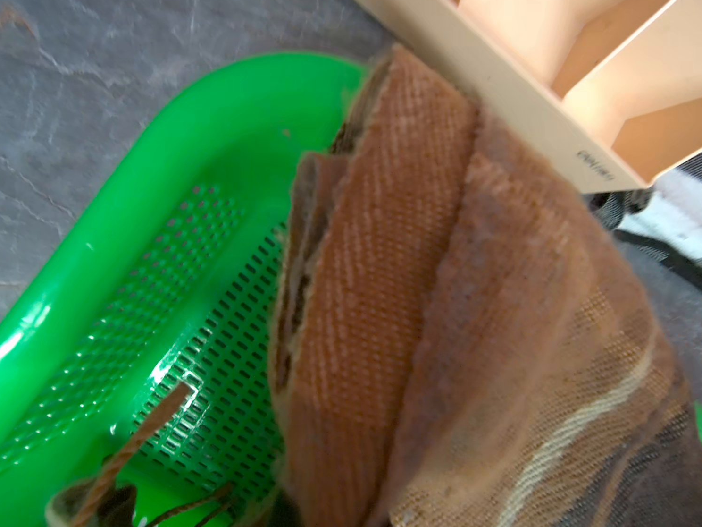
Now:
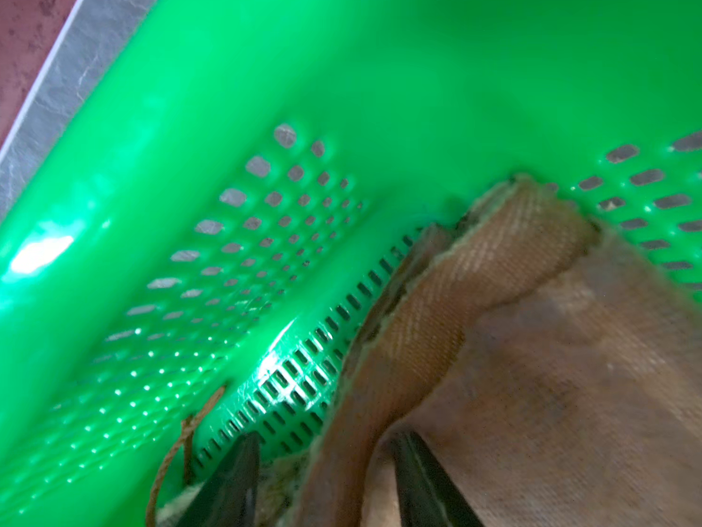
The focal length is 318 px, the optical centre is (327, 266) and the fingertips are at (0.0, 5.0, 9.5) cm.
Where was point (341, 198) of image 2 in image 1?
[226, 211]
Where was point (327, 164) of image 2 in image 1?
[217, 196]
